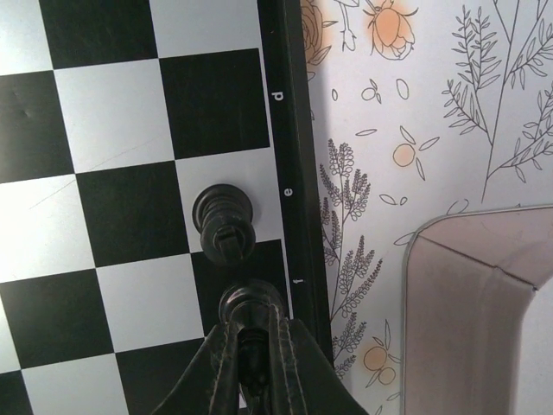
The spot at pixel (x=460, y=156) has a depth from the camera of 16 cm.
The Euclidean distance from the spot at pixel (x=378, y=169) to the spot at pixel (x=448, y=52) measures 5 cm.
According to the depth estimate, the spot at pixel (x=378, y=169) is 15 cm from the camera.
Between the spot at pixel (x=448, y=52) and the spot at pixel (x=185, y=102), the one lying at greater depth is the spot at pixel (x=448, y=52).
